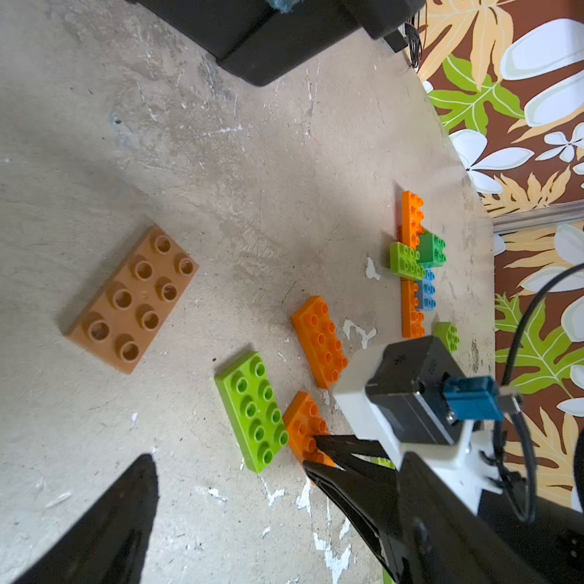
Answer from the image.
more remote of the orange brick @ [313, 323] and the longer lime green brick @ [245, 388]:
The orange brick.
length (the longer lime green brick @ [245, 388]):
2.5in.
